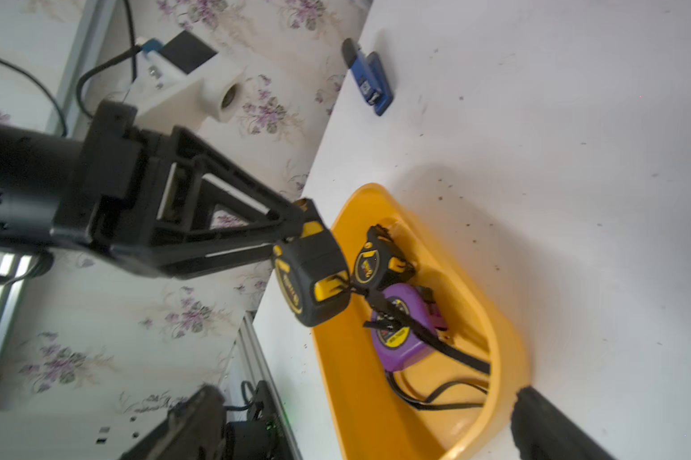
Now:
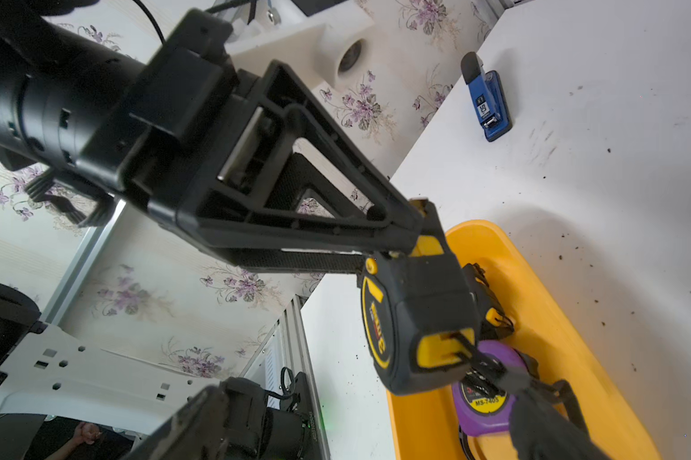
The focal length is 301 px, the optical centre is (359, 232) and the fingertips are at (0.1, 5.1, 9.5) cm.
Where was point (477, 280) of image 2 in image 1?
[380, 238]
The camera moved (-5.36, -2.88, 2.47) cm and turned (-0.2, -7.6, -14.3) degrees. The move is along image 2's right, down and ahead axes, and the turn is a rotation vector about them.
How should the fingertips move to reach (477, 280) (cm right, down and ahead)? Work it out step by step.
Same point in image 1: (380, 238)
Lens distortion: small
Without the rotation = (380, 238) rotated by (0.2, 7.6, 14.3) degrees = (418, 247)
Disparity in x = 418 - 477 = -59 px
Pixels from centre = 418 - 359 = 59 px
Depth = (focal length · move right - pixels from centre · move ahead) / disparity = (301 · (-5.36) - 59 · 2.47) / (-59) = (-1613.36 - 145.73) / (-59) = -1759.09 / (-59) = 29.8 cm
Right of the camera ≈ 11.7 cm
Down from the camera ≈ 4.5 cm
From the fingertips = (right, down, depth) - fingertips = (11.7, 4.5, 29.8) - (0.1, 5.1, 9.5) = (11.6, -0.6, 20.3) cm
Between the fingers? no
